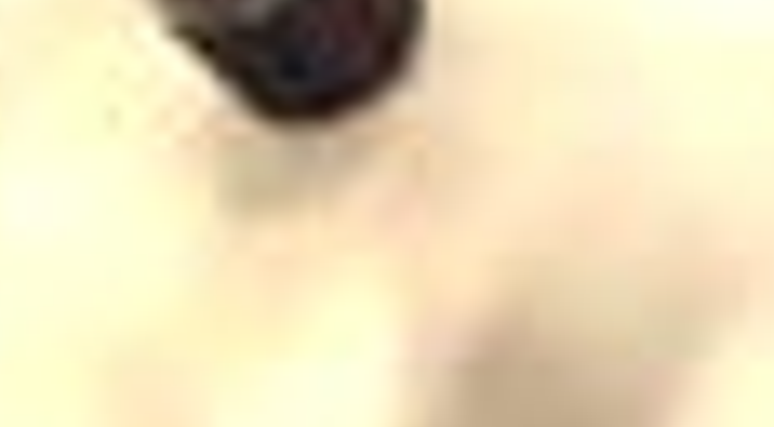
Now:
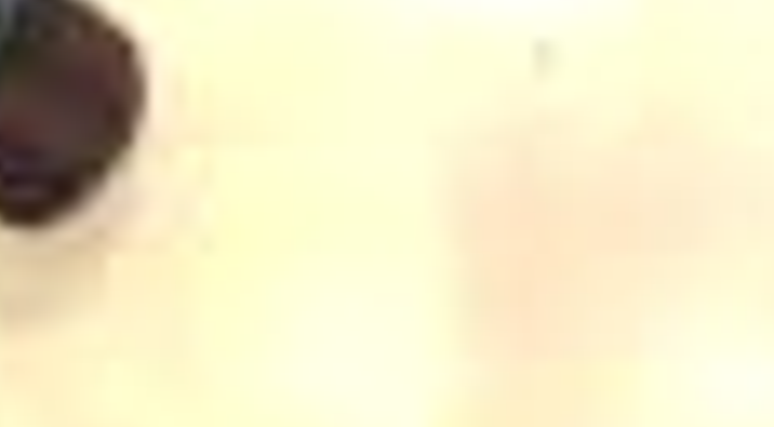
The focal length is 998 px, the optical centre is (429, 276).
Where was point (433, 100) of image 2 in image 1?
[682, 106]
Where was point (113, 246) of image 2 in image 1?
[351, 161]
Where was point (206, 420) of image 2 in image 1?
[410, 338]
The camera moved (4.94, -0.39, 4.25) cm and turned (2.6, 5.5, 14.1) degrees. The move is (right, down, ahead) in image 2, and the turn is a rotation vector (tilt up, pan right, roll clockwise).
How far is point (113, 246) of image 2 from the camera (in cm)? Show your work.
Match in image 1: (351, 161)
Lens distortion: too large to triangulate
Depth by eye ~ 45.1 cm
